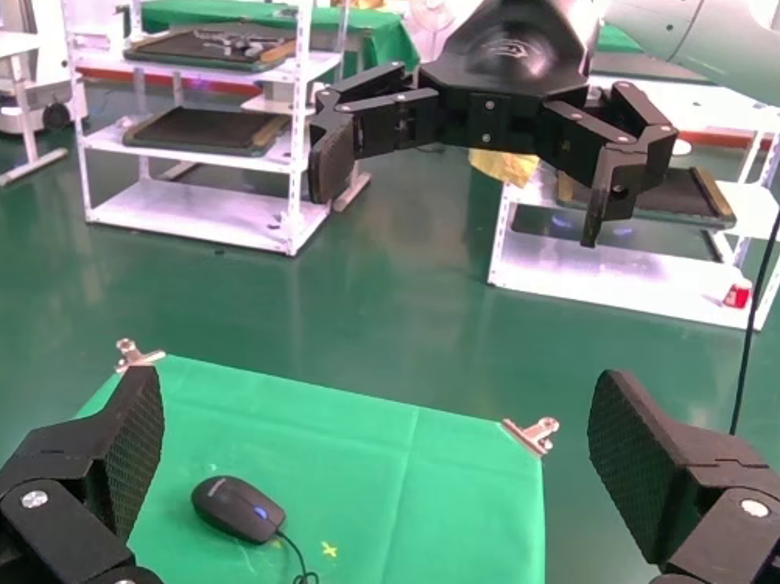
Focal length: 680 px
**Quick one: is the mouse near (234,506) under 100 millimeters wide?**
yes

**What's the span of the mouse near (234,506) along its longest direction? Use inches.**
3.8 inches

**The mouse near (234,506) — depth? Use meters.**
0.687 meters

